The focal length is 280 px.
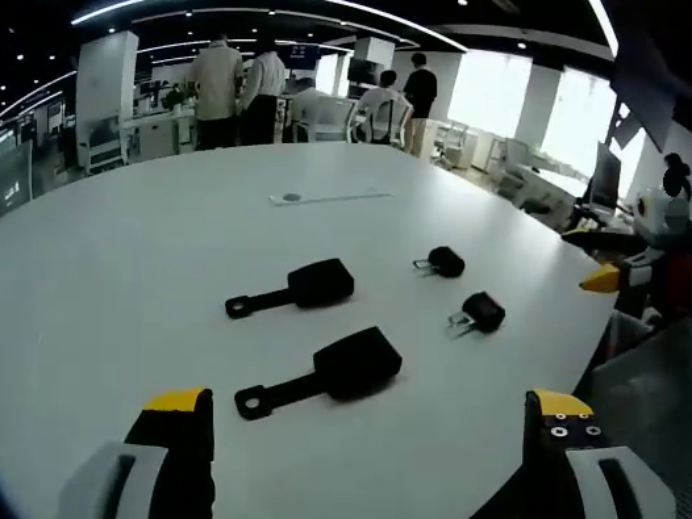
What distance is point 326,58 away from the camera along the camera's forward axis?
468.1 centimetres

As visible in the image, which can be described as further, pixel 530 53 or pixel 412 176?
pixel 530 53

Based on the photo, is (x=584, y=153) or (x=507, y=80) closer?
(x=584, y=153)

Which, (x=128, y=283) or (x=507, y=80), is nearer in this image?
(x=128, y=283)

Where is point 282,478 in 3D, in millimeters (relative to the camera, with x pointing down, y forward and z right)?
(169, 162, -53)

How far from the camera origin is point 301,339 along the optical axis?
0.283m

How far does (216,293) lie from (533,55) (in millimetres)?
5432

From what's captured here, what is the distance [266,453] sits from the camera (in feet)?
0.583

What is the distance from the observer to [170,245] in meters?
0.372

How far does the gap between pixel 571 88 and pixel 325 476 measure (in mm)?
5122

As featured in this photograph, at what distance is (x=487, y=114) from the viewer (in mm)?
4014

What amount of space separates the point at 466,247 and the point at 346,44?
652.6 cm

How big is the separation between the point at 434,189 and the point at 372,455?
73.4 centimetres

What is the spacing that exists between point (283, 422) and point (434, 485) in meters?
0.140

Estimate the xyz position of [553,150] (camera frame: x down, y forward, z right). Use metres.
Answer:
(-1.729, 3.238, 3.214)

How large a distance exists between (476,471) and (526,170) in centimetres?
267.4

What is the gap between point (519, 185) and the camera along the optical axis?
2261 millimetres

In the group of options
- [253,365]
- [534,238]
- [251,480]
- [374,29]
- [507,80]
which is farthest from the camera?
[374,29]

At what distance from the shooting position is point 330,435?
201 millimetres

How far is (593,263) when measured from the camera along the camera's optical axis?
1.956 ft

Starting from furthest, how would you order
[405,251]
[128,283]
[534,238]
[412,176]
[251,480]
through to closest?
[412,176] > [534,238] > [405,251] > [128,283] > [251,480]

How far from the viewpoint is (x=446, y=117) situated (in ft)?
15.476

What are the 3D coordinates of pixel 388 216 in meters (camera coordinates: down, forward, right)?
(-0.089, 0.565, 0.088)
